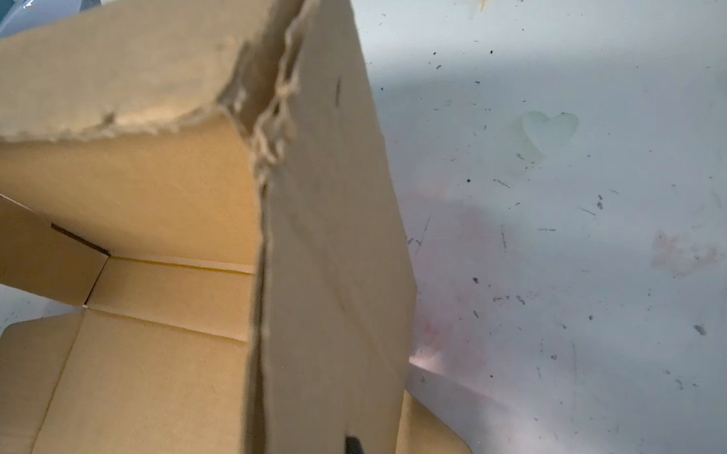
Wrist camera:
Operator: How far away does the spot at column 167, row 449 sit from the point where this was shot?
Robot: About 19.3 centimetres
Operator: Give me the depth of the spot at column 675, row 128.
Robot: About 23.4 centimetres
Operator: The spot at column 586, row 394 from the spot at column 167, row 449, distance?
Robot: About 25.4 centimetres
